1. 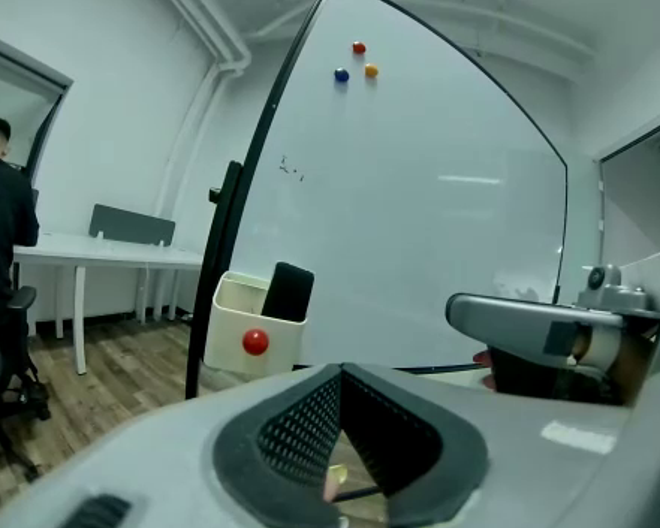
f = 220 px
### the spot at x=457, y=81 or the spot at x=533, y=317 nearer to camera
The spot at x=533, y=317.

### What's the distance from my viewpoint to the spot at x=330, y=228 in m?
0.379m.

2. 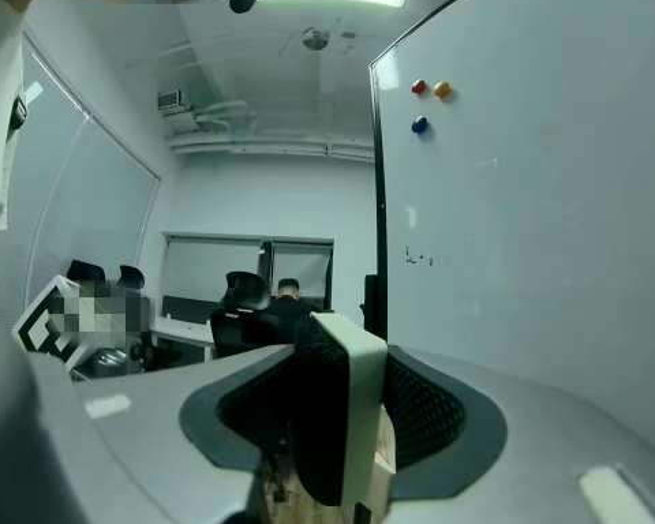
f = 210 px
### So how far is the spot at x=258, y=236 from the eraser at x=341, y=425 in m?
2.381m.

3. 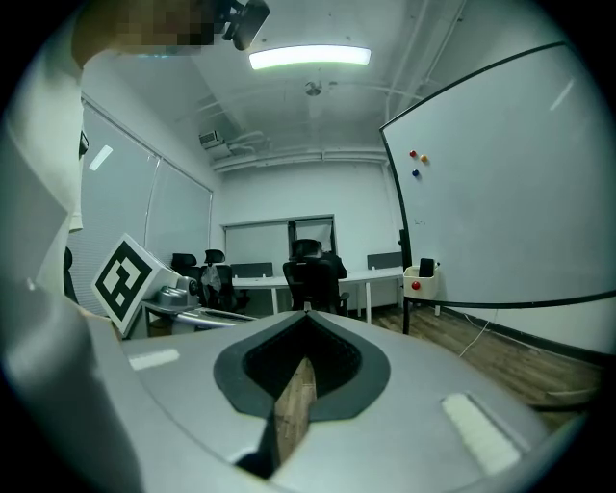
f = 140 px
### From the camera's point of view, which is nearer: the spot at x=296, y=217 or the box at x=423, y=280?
The box at x=423, y=280.

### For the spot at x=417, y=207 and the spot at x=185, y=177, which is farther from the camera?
The spot at x=185, y=177.

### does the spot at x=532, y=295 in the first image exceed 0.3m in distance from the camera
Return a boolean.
True

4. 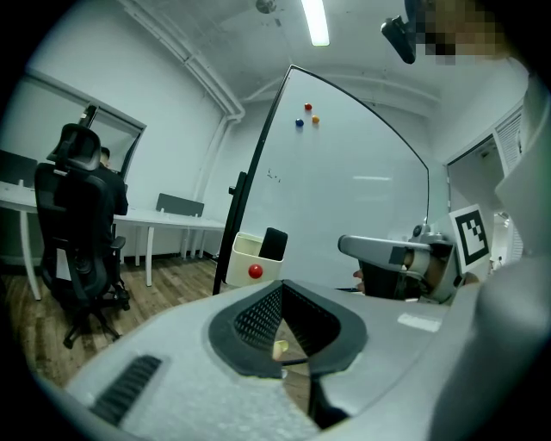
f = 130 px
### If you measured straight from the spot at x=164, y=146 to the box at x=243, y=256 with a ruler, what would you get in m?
2.138m.

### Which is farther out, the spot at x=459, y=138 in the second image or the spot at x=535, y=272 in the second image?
The spot at x=459, y=138 in the second image.

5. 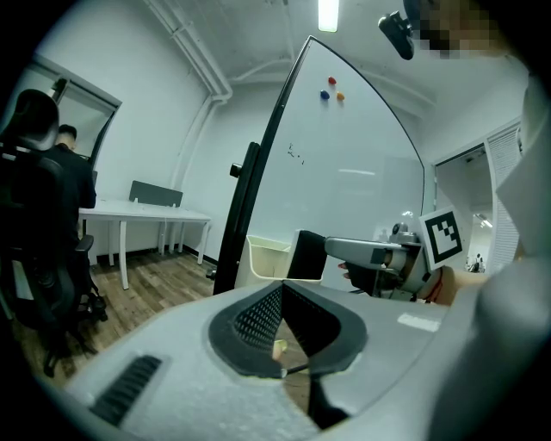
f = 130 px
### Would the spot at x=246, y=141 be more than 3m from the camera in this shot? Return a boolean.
False

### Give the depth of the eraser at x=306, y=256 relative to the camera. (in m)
0.189m.

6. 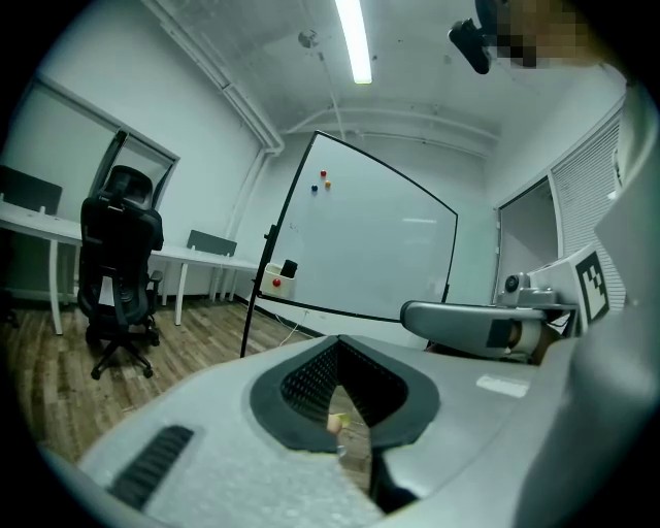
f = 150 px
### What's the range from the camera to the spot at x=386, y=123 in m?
1.776m.

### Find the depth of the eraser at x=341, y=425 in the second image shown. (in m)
0.075m.

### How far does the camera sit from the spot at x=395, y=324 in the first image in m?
0.445m.

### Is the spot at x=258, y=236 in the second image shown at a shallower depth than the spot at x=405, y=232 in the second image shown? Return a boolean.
False

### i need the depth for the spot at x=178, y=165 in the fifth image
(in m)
1.654m.

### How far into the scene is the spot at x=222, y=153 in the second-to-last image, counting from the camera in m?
1.797m.

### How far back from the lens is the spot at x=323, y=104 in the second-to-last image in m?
0.266m.

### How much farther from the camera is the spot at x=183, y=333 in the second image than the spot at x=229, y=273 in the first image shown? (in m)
1.212m.

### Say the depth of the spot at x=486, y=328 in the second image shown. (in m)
0.175m.

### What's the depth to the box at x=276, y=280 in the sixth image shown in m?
0.573m.

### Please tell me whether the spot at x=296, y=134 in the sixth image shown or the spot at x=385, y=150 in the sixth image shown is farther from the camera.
The spot at x=296, y=134 in the sixth image shown.

